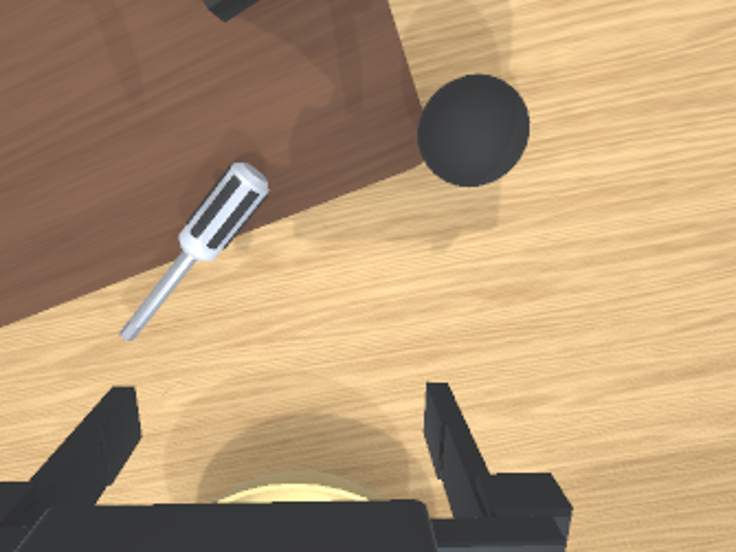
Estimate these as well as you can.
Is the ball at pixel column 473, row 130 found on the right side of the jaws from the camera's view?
Yes
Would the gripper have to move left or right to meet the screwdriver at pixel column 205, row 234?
Pretty sure it's left.
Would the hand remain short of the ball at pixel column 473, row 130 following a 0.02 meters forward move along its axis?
Yes
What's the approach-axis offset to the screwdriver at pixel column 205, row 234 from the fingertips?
7.7 centimeters.
